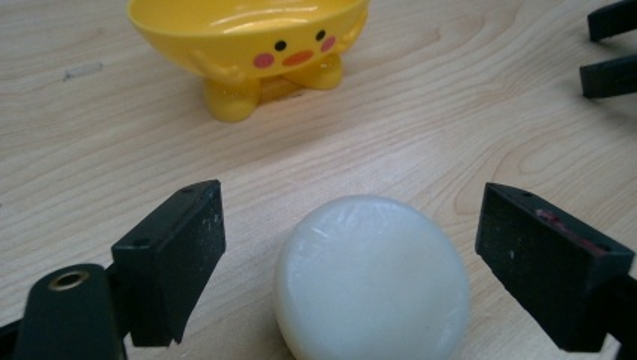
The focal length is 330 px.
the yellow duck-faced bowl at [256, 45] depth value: 14.4 centimeters
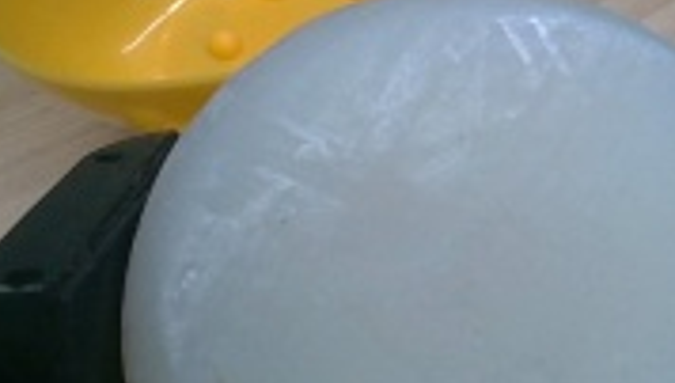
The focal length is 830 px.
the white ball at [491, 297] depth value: 6.6 centimeters
